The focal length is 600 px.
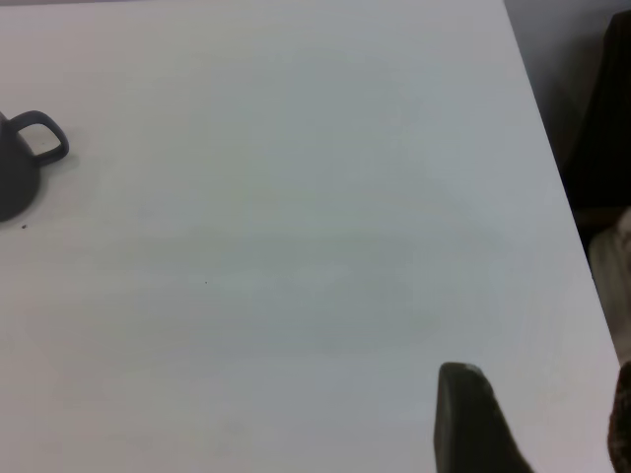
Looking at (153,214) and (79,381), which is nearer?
(79,381)

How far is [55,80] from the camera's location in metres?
0.66

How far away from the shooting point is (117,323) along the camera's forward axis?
0.51 m

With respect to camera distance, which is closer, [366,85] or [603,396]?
[603,396]

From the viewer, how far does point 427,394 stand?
18.54 inches

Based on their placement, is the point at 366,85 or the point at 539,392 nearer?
the point at 539,392

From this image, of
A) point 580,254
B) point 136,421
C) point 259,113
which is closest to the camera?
point 136,421

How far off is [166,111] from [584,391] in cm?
47.0

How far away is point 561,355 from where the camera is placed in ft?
1.59

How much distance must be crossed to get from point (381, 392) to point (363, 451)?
4.7 cm

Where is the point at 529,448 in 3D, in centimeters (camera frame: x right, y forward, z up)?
(16.3, 44.8, -15.4)

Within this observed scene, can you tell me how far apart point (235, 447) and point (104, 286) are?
0.18 metres

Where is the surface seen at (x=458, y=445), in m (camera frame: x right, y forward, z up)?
(0.023, 0.094, -0.032)

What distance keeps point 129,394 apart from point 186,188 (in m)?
0.20

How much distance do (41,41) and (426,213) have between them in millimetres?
476

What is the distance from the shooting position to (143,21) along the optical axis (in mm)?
703

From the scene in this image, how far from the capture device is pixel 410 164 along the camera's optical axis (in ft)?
1.93

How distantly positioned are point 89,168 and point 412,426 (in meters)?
0.39

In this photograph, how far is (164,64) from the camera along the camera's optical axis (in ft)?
2.18

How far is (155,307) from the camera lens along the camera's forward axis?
1.686ft

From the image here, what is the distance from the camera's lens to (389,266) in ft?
1.74

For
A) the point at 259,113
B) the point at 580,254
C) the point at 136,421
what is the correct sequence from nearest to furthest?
the point at 136,421 < the point at 580,254 < the point at 259,113

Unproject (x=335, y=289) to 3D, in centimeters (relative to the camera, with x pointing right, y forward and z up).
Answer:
(2.2, 52.0, -4.1)
